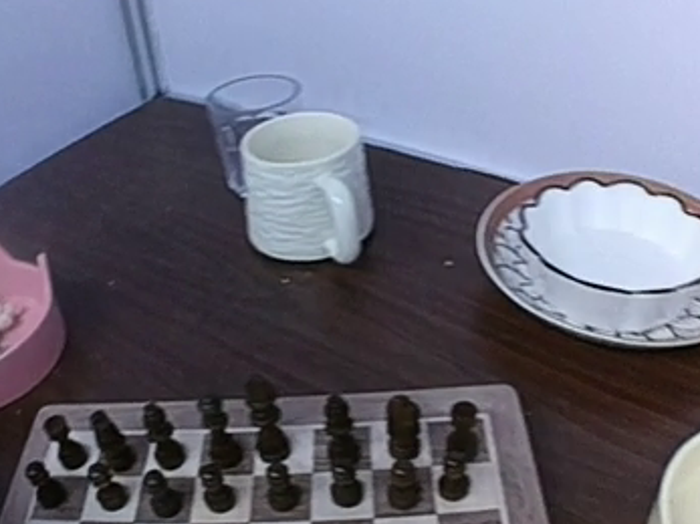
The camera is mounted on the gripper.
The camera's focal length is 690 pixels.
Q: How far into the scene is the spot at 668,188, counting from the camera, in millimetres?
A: 492
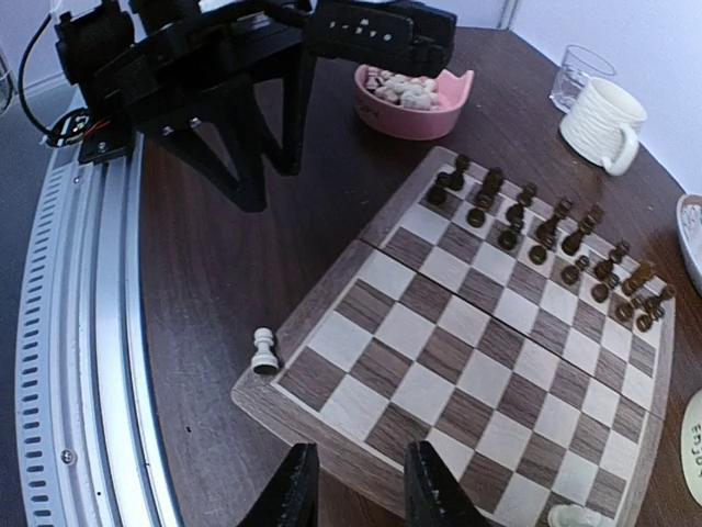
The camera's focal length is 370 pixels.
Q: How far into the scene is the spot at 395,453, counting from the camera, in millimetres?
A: 193
